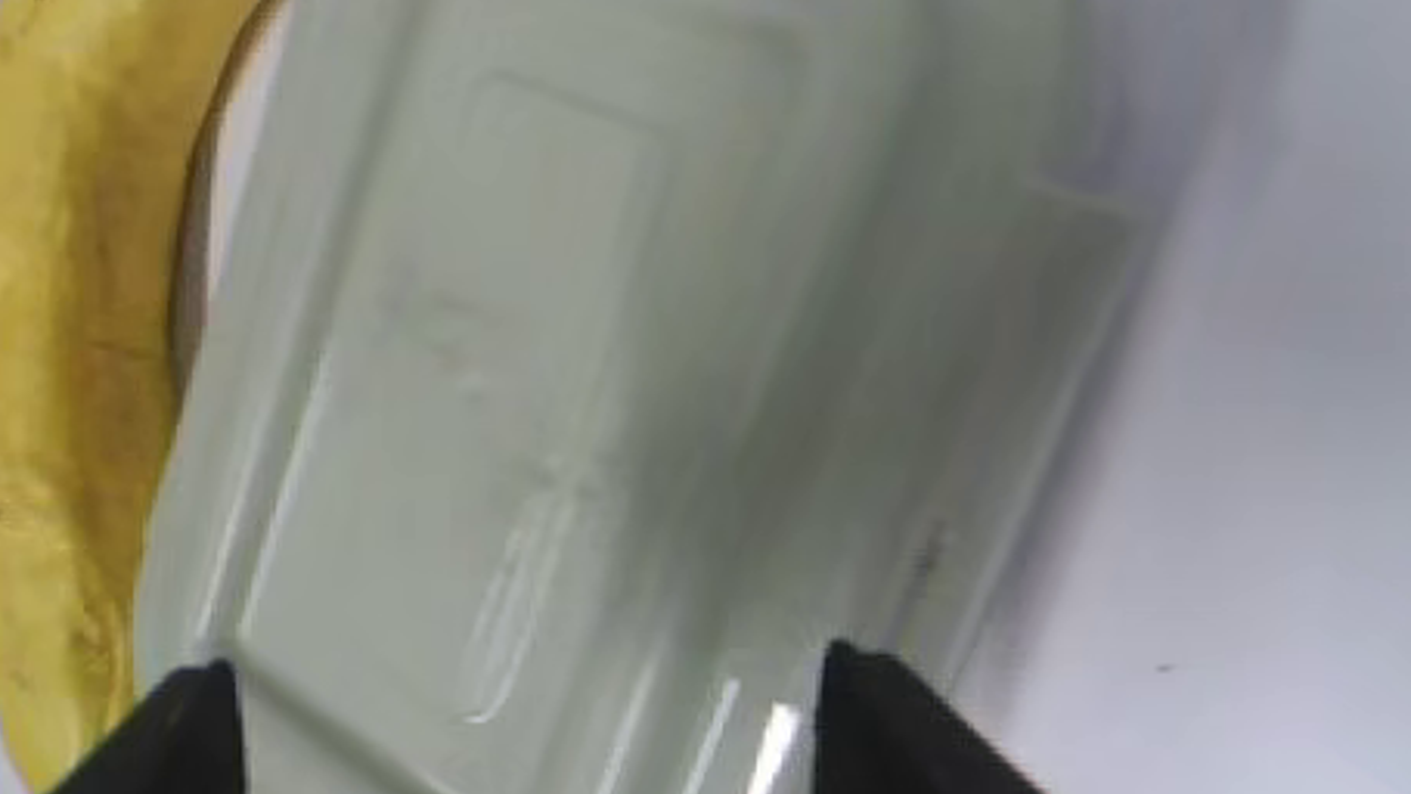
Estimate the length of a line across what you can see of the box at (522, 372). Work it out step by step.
Real size ~ 10.5 cm
Endpoints: (221, 291), (1026, 509)
Size in pixels = sqrt((1026 - 221)**2 + (509 - 291)**2) = 834 px
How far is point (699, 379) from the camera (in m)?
0.16
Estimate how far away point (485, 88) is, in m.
0.17
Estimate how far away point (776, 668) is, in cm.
15.7
